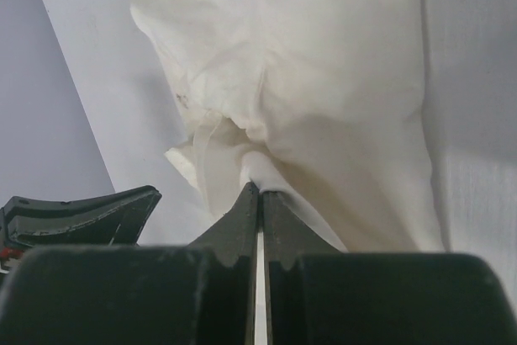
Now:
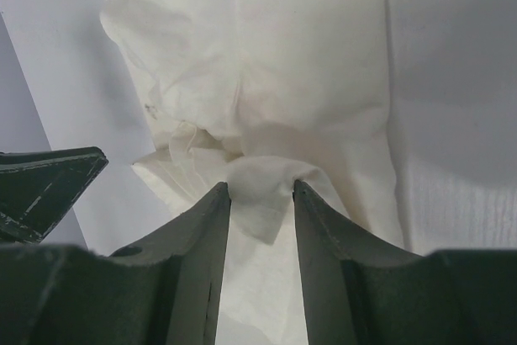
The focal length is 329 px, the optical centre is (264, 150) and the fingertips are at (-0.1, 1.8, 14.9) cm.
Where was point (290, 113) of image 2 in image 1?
[315, 100]
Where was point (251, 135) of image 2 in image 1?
[275, 123]
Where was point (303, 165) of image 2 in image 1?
[330, 154]
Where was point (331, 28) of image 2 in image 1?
[359, 8]
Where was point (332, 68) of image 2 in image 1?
[360, 52]
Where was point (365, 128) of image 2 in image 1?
[396, 114]
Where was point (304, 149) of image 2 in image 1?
[332, 137]
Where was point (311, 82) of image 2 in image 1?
[337, 66]
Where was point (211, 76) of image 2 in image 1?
[236, 63]
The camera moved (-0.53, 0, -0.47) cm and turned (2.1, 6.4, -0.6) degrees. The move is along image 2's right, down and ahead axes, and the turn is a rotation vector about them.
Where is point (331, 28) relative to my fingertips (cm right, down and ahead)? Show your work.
In image 1: (359, 8)
Lens distortion: small
With the camera's turn undone = (359, 8) rotated by (-2.1, -6.4, 0.6) degrees = (321, 26)
Shift in x = 321 - 331 = -10 px
Pixels from centre = 321 - 264 = 57 px
Depth = (focal length * move right - pixels from centre * move ahead) / shift = (329 * (-0.53) - 57 * (-0.47)) / (-10) = (-174.37 - (-26.79)) / (-10) = -147.58 / (-10) = 14.8 cm
Right of the camera = (x - centre x) * depth / focal length = (331 - 264) * 14.8 / 329 = 3.0 cm
Down from the camera = (y - centre y) * depth / focal length = (28 - 150) * 14.8 / 329 = -5.5 cm
Offset = (right, down, depth) - fingertips = (3.0, -5.5, 14.8) - (-0.1, 1.8, 14.9) = (3.1, -7.3, -0.1) cm
Is that point where the fingertips would close? no
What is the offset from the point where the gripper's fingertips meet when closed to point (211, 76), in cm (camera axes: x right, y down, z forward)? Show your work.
In image 1: (236, 63)
Lens distortion: small
With the camera's turn undone = (236, 63) rotated by (-2.1, -6.4, 0.6) degrees = (200, 74)
Shift in x = 200 - 211 = -11 px
Pixels from centre = 200 - 264 = -64 px
Depth = (focal length * move right - pixels from centre * move ahead) / shift = (329 * (-0.53) - (-64) * (-0.47)) / (-11) = (-174.37 - 30.08) / (-11) = -204.45 / (-11) = 18.6 cm
Right of the camera = (x - centre x) * depth / focal length = (211 - 264) * 18.6 / 329 = -3.0 cm
Down from the camera = (y - centre y) * depth / focal length = (76 - 150) * 18.6 / 329 = -4.2 cm
Offset = (right, down, depth) - fingertips = (-3.0, -4.2, 18.6) - (-0.1, 1.8, 14.9) = (-2.9, -6.0, 3.7) cm
Is that point where the fingertips would close? no
